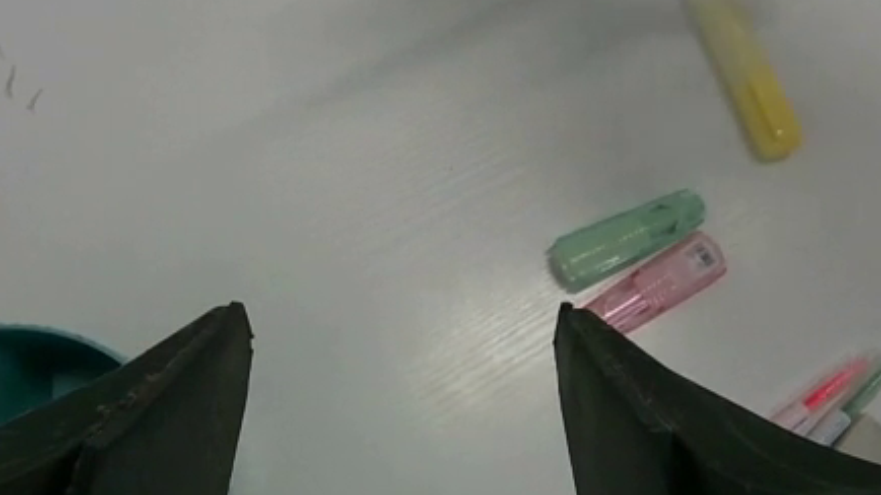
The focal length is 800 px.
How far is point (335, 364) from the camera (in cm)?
38.4
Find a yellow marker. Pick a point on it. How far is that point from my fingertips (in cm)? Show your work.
Where the fingertips would meet: at (399, 327), depth ≈ 14.9 cm
Yellow marker: at (768, 120), depth ≈ 42.4 cm
Ahead = object depth - fingertip depth = 42.4 - 14.9 = 27.5 cm
Right of the fingertips ≈ 18.5 cm
Down from the fingertips ≈ -7.6 cm
Straight-line distance = sqrt(ahead^2 + right^2 + down^2) = sqrt(27.5^2 + 18.5^2 + (-7.6)^2) = 34.0 cm
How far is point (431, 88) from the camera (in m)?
0.432
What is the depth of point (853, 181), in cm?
43.1
